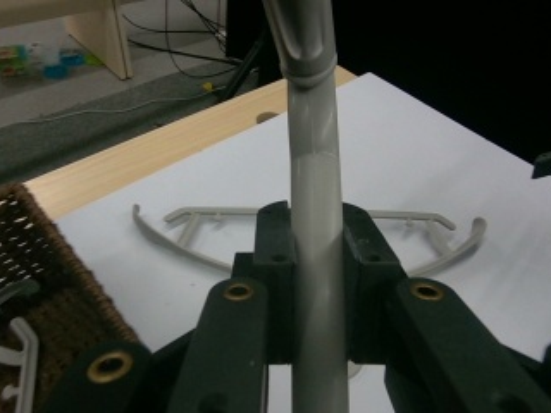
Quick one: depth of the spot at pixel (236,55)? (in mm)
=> 1586 mm
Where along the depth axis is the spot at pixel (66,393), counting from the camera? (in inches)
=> 2.1 in
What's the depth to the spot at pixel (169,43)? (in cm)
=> 188.8 cm
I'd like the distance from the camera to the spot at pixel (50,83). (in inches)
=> 61.9 in
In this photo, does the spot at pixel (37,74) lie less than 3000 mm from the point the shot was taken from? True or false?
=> True
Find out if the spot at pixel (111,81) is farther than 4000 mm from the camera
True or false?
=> False
